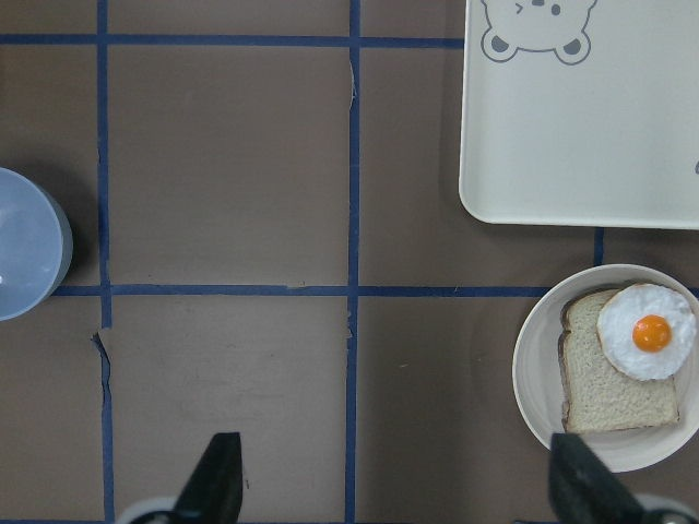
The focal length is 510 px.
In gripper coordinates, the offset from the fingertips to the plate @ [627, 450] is 252mm right, 160mm down and 316mm forward.
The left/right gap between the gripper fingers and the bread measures 226mm right.
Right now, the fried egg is 405mm from the gripper tips.
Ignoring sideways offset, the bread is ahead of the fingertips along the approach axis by 313mm.
